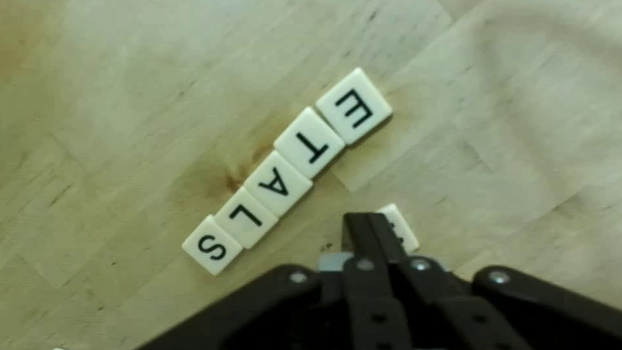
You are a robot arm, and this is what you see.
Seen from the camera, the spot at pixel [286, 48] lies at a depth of 16.2 centimeters.
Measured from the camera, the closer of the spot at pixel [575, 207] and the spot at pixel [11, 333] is the spot at pixel [575, 207].
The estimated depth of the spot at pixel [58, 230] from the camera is 19.4 centimeters.
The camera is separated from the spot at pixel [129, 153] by 18.0 centimeters.
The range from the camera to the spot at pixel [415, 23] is 15.6 centimeters.
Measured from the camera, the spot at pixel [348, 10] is 15.7 centimeters away.
